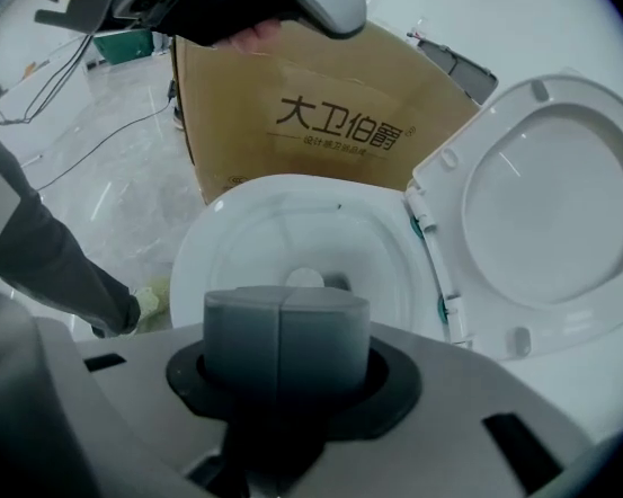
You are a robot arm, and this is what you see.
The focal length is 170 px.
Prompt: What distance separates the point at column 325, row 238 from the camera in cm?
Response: 35.8 cm

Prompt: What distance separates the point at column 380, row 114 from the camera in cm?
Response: 32.9 cm

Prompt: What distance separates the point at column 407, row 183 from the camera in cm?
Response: 59.4 cm

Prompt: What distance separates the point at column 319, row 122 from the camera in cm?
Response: 33.8 cm

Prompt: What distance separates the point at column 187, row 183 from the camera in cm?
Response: 55.2 cm

